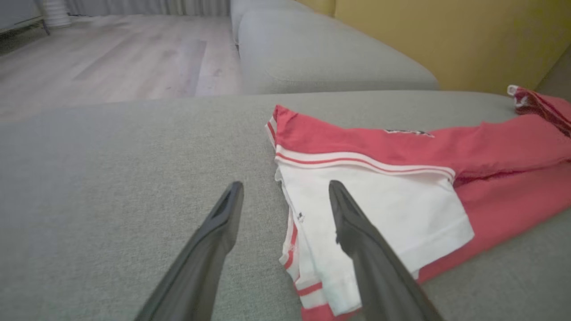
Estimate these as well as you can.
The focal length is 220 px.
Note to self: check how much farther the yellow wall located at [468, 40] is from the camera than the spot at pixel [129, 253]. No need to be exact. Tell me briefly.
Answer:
44 cm behind.
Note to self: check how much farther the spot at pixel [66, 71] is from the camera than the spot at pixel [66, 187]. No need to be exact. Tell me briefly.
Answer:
110 cm behind.
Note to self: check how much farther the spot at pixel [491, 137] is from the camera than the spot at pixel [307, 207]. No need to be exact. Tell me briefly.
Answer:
9 cm behind.
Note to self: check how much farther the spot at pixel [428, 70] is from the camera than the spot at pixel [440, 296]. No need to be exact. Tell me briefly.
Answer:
52 cm behind.
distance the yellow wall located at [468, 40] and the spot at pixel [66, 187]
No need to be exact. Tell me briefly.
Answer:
Straight line: 91 cm.
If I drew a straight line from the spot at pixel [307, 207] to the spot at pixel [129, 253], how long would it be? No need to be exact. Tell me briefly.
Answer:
Close to 13 cm.
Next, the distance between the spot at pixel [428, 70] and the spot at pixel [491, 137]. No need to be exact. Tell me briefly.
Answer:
approx 54 cm
